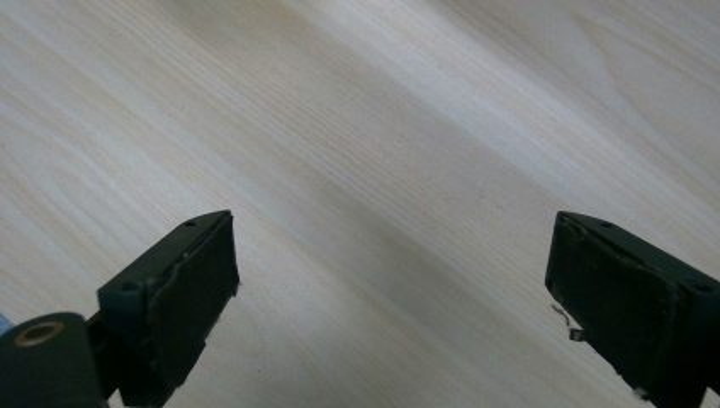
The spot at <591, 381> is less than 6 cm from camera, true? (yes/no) no
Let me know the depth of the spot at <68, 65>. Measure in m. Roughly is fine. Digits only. 0.17
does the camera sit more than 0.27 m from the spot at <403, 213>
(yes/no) no
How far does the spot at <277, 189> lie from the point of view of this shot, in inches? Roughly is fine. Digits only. 6
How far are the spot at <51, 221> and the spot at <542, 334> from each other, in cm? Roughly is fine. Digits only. 22
